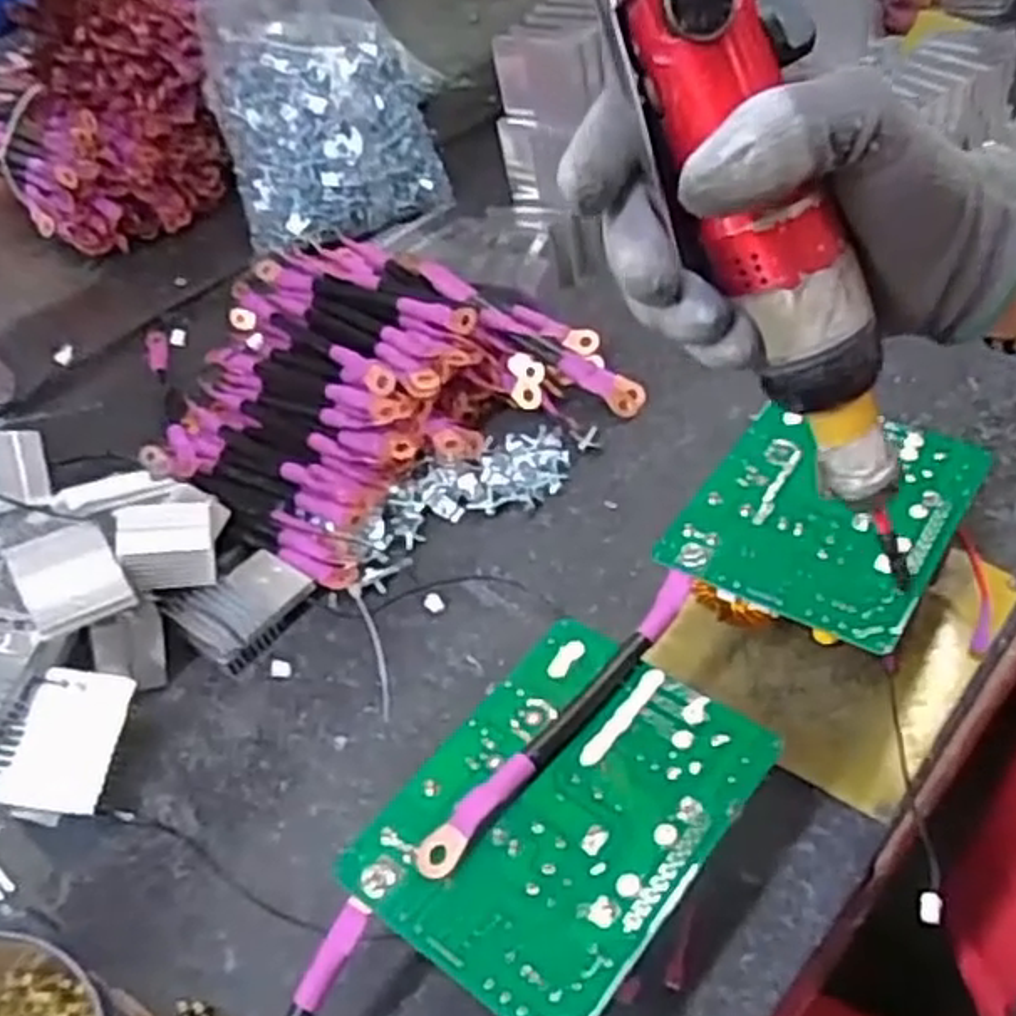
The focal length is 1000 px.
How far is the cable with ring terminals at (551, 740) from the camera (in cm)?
43.0
